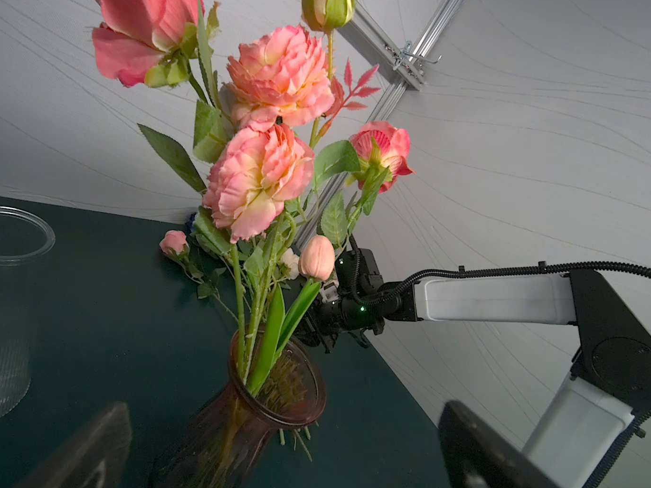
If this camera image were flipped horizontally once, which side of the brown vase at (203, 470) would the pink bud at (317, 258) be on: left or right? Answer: Left.
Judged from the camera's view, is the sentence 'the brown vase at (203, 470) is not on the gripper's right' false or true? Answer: True.
